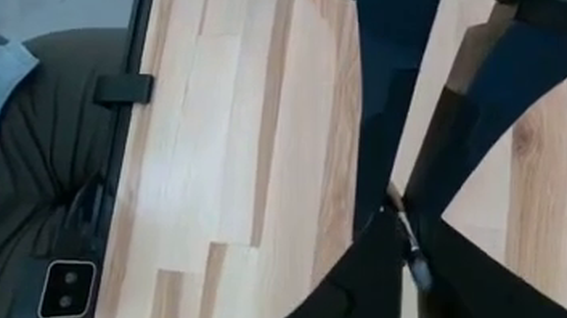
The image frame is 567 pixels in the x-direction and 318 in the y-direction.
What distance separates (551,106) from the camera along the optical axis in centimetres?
32.9

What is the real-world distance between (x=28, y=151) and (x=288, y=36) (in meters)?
0.540

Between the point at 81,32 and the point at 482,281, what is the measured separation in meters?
0.865

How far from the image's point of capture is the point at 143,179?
459 mm

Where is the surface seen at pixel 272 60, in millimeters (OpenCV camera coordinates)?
(-8, -80, 428)

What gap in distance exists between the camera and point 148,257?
0.442 metres

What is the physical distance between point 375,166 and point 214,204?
11.92 inches

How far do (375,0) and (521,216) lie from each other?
0.854 ft

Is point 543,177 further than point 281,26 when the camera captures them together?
No

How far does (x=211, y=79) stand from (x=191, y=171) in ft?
0.256

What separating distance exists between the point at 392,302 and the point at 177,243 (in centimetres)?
38.1

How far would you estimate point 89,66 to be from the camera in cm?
80.3

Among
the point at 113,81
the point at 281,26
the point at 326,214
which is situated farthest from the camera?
the point at 113,81

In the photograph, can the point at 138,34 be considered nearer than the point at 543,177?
No

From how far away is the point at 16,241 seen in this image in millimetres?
800

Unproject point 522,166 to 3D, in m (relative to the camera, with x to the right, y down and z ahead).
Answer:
(0.160, 0.005, 0.331)

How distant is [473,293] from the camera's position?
2.70 inches

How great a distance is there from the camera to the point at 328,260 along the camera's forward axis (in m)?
0.377

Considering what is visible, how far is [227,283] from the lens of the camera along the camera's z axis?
0.408 metres

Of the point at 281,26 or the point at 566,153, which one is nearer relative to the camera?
the point at 566,153

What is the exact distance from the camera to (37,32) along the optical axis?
1.773m

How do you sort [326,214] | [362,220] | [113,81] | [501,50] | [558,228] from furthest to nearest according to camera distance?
1. [113,81]
2. [326,214]
3. [558,228]
4. [362,220]
5. [501,50]

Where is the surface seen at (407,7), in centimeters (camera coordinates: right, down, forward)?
(2.8, -3.4, 11.5)
